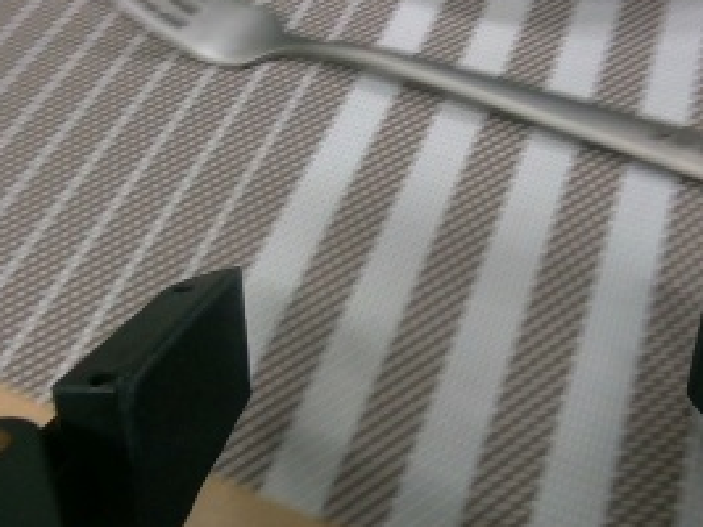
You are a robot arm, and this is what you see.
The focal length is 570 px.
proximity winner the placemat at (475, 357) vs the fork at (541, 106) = placemat
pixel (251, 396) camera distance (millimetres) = 111
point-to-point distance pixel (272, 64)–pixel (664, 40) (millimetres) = 101
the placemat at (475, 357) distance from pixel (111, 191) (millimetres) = 92
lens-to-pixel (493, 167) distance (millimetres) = 128
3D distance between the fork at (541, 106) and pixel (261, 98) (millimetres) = 68
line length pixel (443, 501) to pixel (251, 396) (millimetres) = 41
